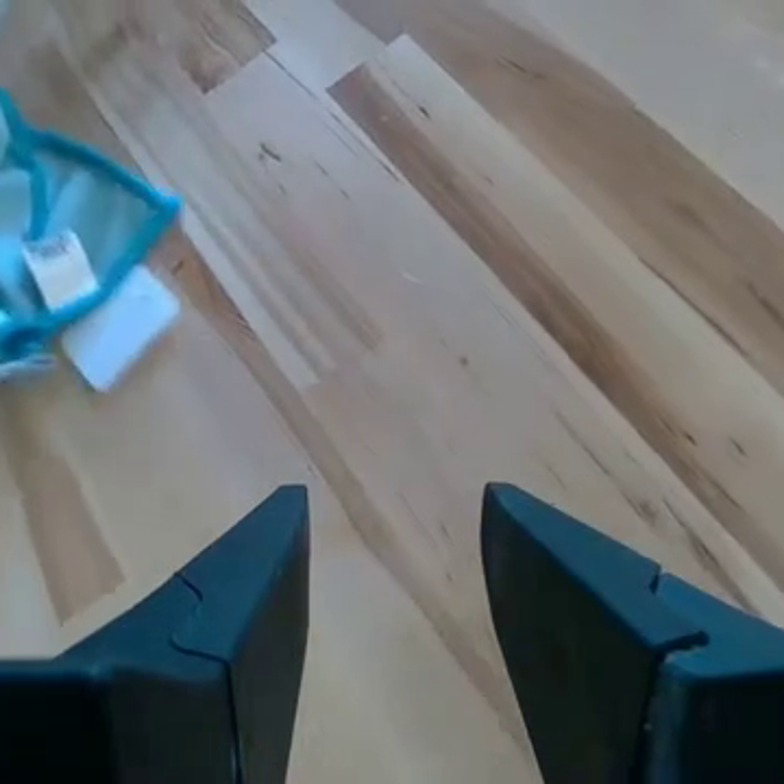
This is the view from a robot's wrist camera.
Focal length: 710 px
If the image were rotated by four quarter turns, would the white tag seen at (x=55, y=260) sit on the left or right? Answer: left
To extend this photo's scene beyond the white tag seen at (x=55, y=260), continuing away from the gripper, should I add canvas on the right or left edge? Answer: left
